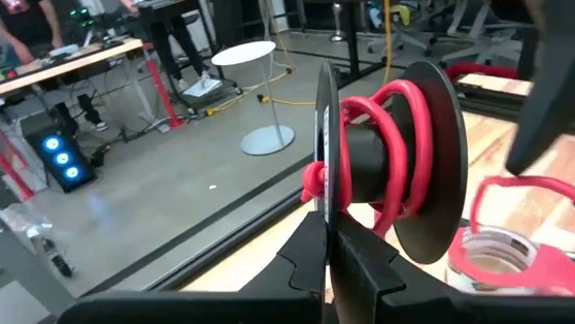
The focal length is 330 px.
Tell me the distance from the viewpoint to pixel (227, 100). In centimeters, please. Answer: 335.0 centimeters
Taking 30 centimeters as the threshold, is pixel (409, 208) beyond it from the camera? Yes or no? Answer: No
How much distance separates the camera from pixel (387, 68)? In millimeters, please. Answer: 3046 millimeters
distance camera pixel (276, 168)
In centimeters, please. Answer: 214.7 centimeters
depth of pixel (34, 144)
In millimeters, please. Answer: 2235 millimeters
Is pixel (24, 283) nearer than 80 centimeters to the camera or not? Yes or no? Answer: No
